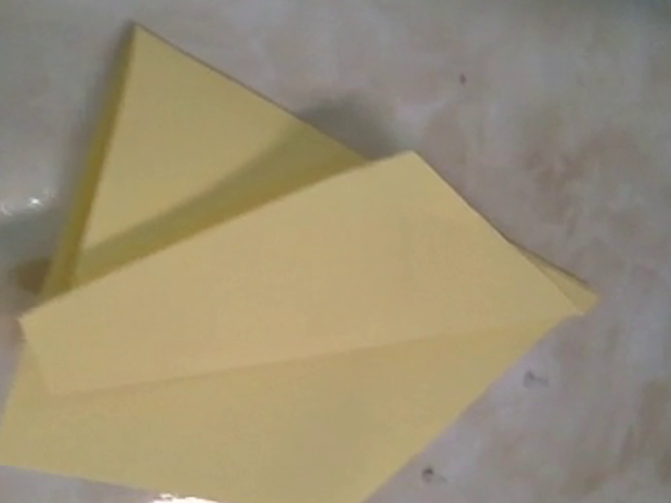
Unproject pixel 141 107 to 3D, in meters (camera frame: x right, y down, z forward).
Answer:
(-0.041, -0.030, 0.163)

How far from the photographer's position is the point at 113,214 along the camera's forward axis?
0.16m

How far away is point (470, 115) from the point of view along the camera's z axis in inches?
9.21

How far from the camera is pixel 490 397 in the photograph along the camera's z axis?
25.7cm

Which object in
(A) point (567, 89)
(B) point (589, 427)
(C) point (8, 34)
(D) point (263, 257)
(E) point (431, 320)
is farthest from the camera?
(B) point (589, 427)

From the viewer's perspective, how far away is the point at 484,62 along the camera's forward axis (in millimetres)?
236

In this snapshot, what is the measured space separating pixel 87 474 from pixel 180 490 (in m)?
0.03

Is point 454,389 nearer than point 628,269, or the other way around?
point 454,389

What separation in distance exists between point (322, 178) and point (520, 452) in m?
0.13

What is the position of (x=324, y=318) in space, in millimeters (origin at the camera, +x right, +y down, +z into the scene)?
(-3, 17, 201)

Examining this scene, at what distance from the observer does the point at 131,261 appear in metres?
0.16

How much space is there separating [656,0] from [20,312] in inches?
9.58

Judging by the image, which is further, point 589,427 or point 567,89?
point 589,427

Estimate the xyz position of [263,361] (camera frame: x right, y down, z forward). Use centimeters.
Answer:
(-1.8, 2.7, 19.1)

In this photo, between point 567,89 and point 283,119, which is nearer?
point 283,119

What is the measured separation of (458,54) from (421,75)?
0.02 m

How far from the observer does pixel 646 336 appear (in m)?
0.32

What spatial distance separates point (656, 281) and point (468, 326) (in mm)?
112

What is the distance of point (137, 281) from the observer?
0.16 meters

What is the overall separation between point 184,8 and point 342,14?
45 millimetres

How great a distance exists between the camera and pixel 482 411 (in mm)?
255

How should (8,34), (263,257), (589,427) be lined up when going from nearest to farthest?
(8,34), (263,257), (589,427)

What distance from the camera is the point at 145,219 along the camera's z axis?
16.5 cm
